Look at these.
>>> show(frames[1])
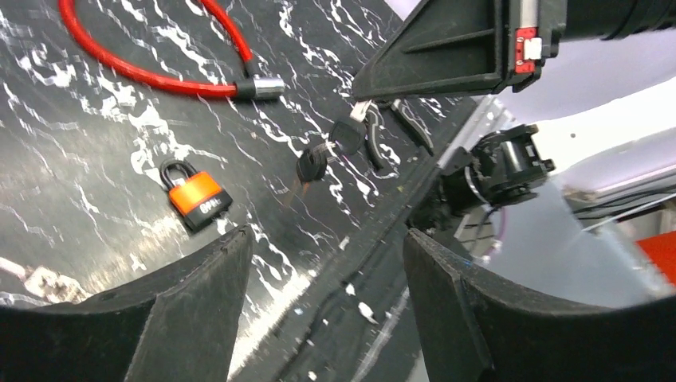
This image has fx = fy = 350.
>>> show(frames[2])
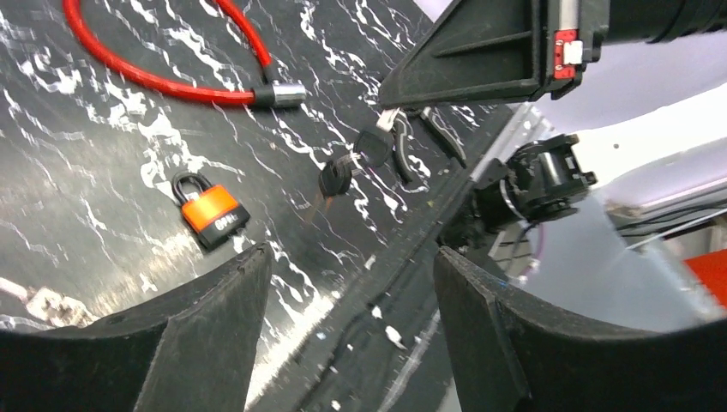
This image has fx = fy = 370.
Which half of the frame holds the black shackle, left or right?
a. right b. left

b.

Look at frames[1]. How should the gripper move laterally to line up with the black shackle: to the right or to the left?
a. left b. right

a.

